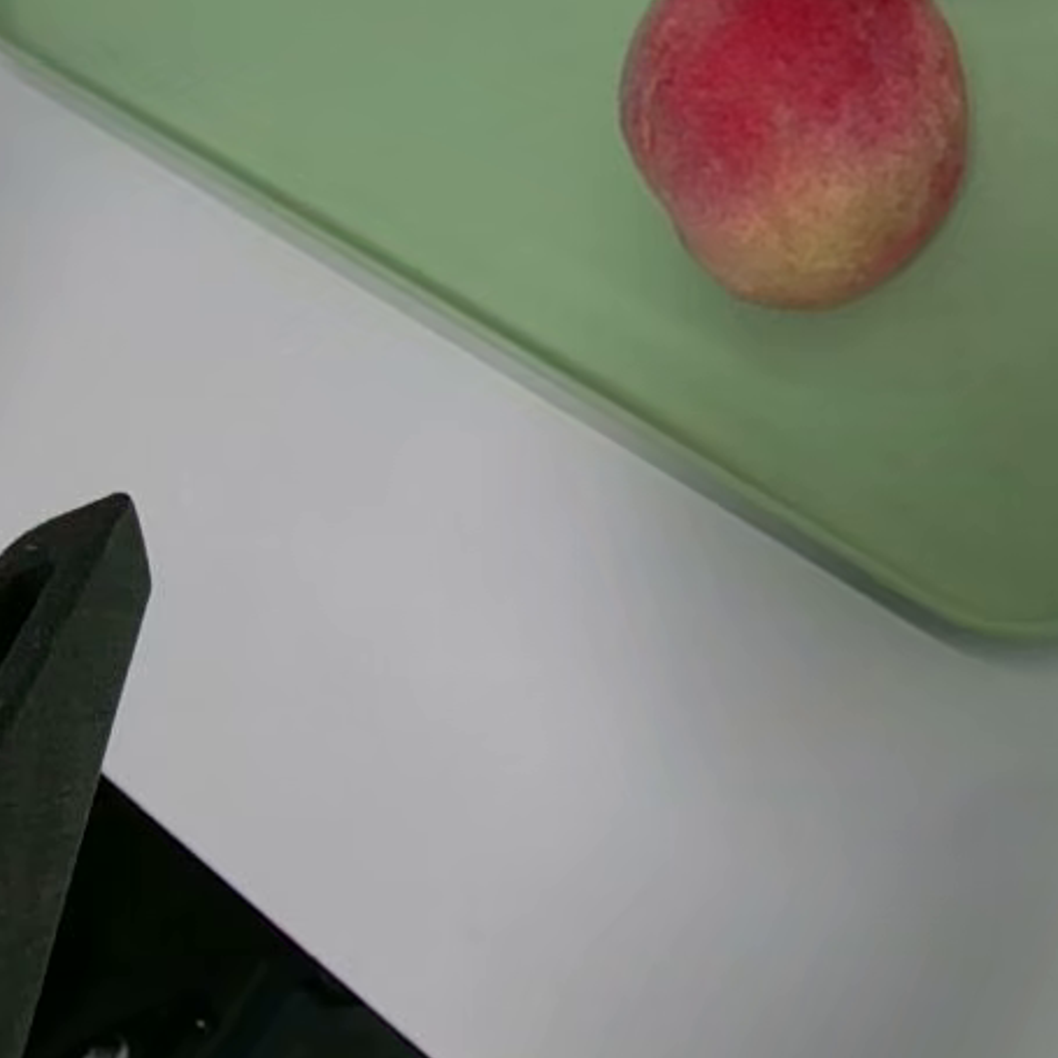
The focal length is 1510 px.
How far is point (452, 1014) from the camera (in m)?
0.34
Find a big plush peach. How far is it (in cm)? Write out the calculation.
Position in the image: (789, 87)
Edges: (659, 199), (945, 22)
Span in pixels = sqrt((945 - 659)^2 + (199 - 22)^2) = 336 px
Real span: about 6.6 cm
Depth = focal length * real span / span in pixels = 1510 * 6.6 / 336 = 29.7 cm
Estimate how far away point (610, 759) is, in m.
0.34
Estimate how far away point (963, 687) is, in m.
0.32
